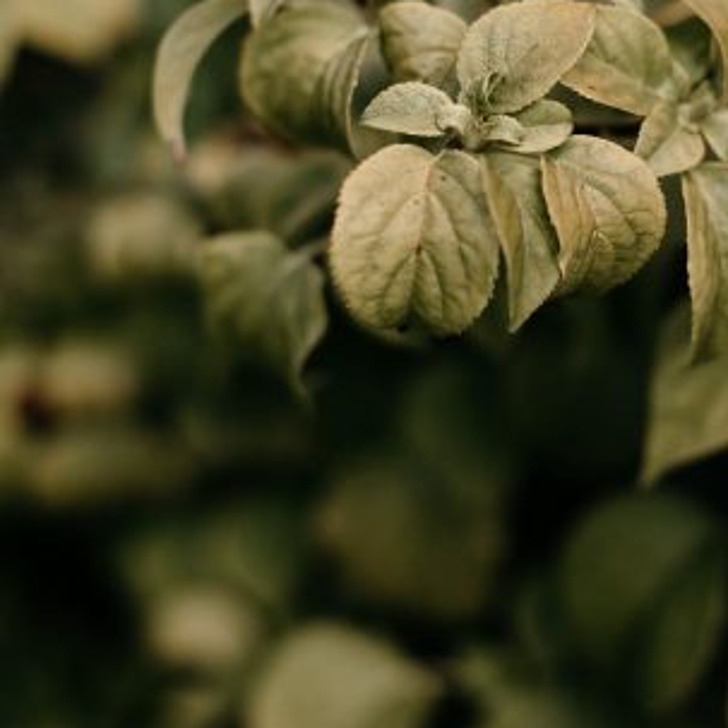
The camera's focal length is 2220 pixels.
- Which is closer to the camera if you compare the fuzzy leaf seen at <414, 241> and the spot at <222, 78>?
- the fuzzy leaf seen at <414, 241>
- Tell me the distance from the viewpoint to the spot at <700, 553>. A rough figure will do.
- 30 inches
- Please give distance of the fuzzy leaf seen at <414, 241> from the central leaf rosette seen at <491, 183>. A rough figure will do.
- 1 inch
